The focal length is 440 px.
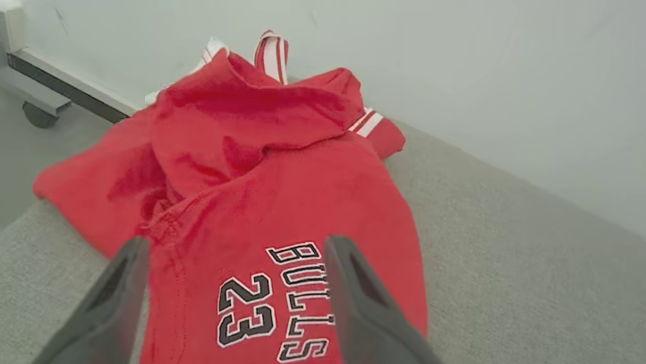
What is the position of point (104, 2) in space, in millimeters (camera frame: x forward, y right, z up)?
(769, -394, 331)

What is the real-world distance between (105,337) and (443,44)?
0.645 metres

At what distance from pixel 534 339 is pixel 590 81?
424 millimetres

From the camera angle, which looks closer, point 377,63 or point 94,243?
point 94,243

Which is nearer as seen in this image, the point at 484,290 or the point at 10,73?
the point at 484,290

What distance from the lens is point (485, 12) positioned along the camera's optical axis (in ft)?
2.025

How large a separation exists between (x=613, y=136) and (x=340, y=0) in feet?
1.317

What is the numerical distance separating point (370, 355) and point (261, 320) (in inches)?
5.23

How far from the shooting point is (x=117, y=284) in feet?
0.273

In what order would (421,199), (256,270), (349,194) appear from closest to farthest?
(256,270) → (349,194) → (421,199)

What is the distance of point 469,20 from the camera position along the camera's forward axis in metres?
0.626

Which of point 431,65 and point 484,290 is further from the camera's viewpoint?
point 431,65

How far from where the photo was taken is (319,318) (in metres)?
0.207

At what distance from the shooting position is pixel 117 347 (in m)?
0.074

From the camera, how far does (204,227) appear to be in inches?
9.09

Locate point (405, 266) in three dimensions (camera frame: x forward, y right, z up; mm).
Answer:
(266, 48, -50)

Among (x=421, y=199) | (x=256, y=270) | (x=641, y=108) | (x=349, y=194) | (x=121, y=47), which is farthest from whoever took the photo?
(x=121, y=47)

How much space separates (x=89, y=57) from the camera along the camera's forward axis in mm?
842

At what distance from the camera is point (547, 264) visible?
38.6cm

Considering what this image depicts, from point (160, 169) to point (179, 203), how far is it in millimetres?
40

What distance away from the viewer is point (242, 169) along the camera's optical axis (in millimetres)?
261

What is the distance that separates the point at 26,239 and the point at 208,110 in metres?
0.144

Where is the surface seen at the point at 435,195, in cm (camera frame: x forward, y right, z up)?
(40.7, 9.7, -1.4)
